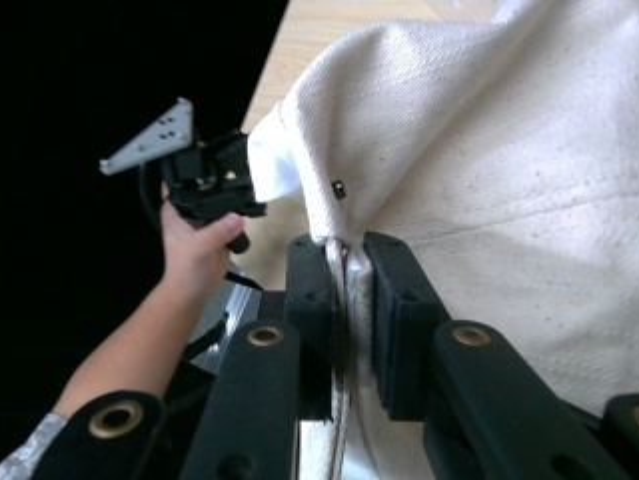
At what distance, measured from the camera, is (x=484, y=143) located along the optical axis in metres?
0.178

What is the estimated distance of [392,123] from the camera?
0.154 m

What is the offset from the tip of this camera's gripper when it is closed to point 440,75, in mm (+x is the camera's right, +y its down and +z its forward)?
(35, -62, 35)

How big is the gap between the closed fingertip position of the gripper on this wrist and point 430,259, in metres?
0.078

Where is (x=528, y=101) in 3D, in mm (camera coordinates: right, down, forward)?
(84, -56, 176)

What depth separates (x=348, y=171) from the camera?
0.157 m

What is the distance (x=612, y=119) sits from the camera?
17.1 cm

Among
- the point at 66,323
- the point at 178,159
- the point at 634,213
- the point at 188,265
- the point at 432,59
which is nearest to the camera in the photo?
the point at 432,59

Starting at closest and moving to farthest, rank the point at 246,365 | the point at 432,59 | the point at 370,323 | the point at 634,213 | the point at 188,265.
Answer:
1. the point at 246,365
2. the point at 370,323
3. the point at 432,59
4. the point at 634,213
5. the point at 188,265

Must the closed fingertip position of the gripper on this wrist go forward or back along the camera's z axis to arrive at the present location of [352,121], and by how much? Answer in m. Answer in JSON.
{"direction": "forward", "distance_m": 0.036}

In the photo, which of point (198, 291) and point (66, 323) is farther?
point (66, 323)

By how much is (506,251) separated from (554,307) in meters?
0.028

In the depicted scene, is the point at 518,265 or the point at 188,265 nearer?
the point at 518,265

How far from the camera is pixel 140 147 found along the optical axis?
0.340m

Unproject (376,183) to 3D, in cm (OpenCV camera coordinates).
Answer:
(2.1, -2.1, 16.3)

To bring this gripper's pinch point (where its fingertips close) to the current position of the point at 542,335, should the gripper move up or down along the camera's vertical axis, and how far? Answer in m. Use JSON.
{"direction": "down", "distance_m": 0.030}

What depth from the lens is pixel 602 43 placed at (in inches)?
6.82

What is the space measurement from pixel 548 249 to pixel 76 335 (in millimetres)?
1332

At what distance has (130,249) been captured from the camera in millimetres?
1221

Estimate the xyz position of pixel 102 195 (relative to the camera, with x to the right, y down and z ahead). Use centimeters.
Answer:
(-57.0, -11.8, 111.9)

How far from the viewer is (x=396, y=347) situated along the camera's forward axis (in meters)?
0.082

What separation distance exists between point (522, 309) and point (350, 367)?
0.105 meters

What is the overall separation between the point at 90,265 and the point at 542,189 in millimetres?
1226

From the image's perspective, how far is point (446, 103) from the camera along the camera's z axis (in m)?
0.157

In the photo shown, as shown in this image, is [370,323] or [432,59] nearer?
[370,323]

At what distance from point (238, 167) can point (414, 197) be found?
266 millimetres
